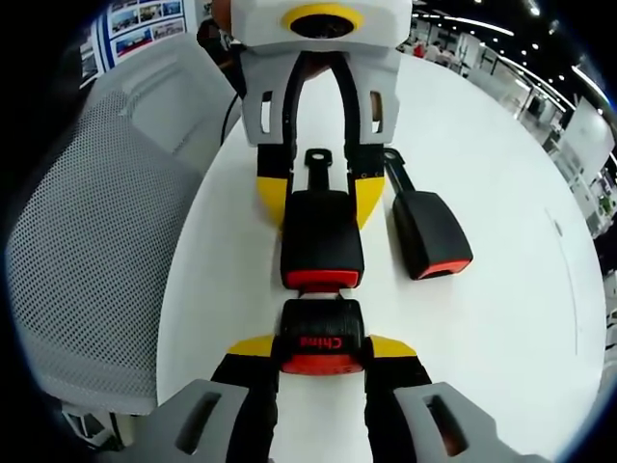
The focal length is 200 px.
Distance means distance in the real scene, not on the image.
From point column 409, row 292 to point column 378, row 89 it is 14.6cm.
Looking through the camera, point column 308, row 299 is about 12.5cm away.
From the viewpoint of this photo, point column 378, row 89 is 9.6cm away.
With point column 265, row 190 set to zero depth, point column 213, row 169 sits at 7.0cm.
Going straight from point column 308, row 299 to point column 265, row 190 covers 8.0cm.
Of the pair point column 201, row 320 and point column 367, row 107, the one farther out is point column 201, row 320.
